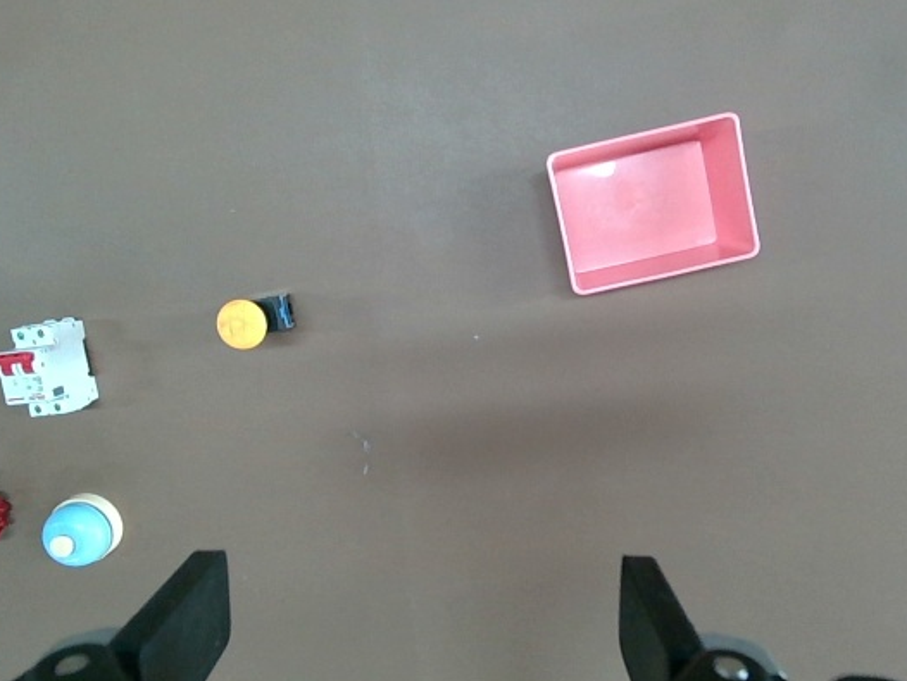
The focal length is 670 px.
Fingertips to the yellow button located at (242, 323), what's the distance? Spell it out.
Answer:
Three hundred ninety-six millimetres.
